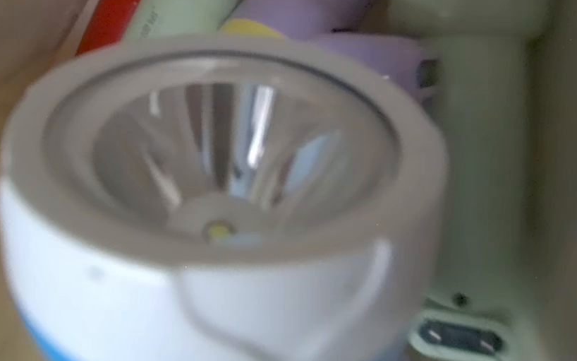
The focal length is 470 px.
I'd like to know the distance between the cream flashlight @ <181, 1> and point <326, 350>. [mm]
148

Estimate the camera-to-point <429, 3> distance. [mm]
146

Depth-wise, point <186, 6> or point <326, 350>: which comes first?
point <326, 350>

